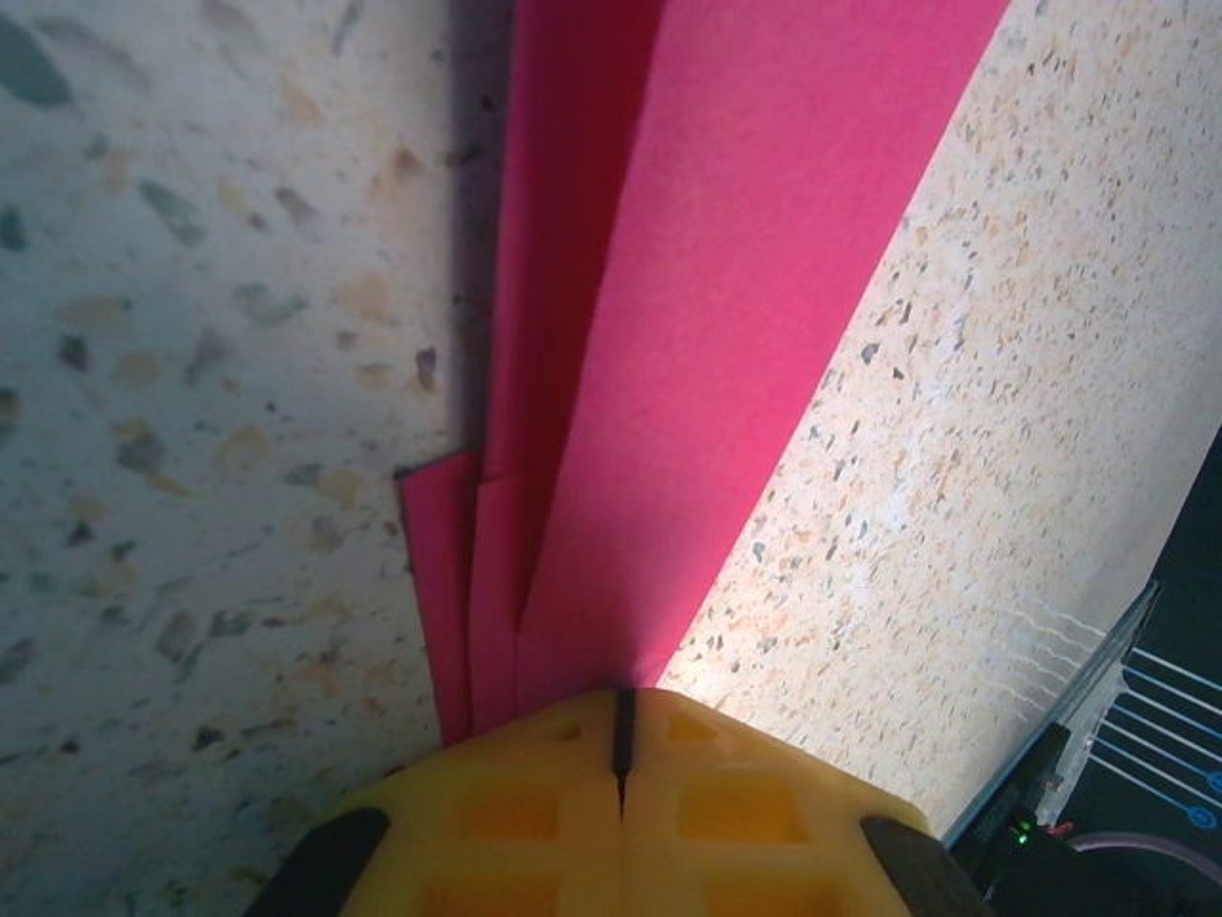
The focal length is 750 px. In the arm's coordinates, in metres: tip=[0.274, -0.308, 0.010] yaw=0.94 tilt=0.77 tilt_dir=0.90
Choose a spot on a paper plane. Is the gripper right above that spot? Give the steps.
Paper plane: at (688, 346)
Spot straight below the gripper: (607, 719)
Offset right in the image ≈ 0.002 m
Offset up in the image ≈ 0.052 m
Image right, in the arm's axes = (cos(yaw), sin(yaw)) = (cos(0.94), sin(0.94)) = (0.590, 0.808)
Image up, in the arm's axes = (-sin(yaw), cos(yaw)) = (-0.808, 0.590)
Move = offset right × image right + offset up × image up = 0.002 × (0.590, 0.808) + 0.052 × (-0.808, 0.590) = (-0.041, 0.032) m
Target = tip + move = (0.274, -0.308) + (-0.041, 0.032) = (0.233, -0.276) m
Distance to move = √((-0.041)² + 0.032²) = 0.052 m
Lined up (within 0.02 m)? 0.052 ≥ 0.02, so no
